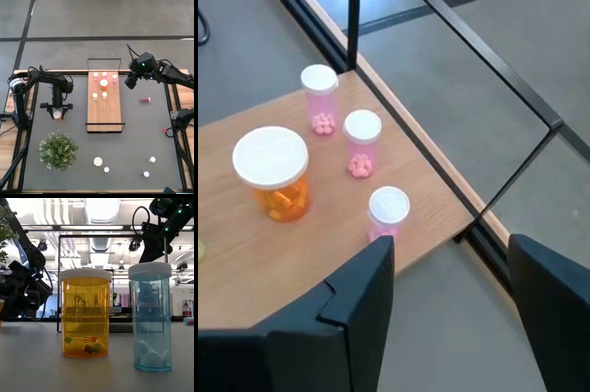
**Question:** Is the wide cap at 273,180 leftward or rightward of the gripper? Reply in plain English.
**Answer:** With respect to the fingers, the wide cap at 273,180 is located on the left.

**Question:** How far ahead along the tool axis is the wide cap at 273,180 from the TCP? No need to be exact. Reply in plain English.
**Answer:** Counting only the direction the gripper points, the wide cap at 273,180 is ahead of the jaw tips by 0.11 metres.

